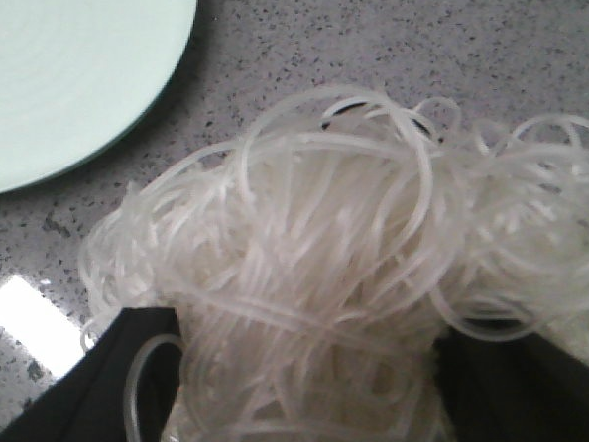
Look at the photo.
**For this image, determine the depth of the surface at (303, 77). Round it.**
22 centimetres

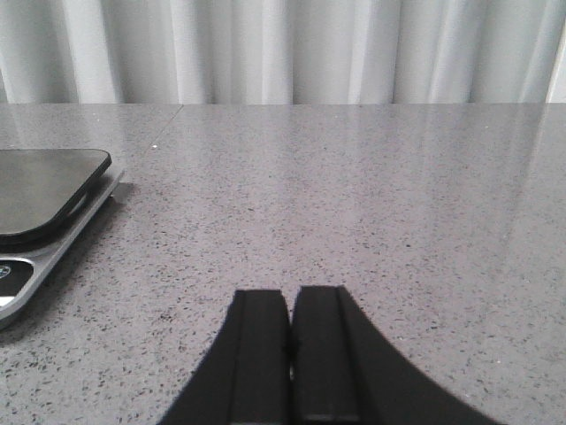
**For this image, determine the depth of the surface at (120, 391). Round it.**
20 centimetres

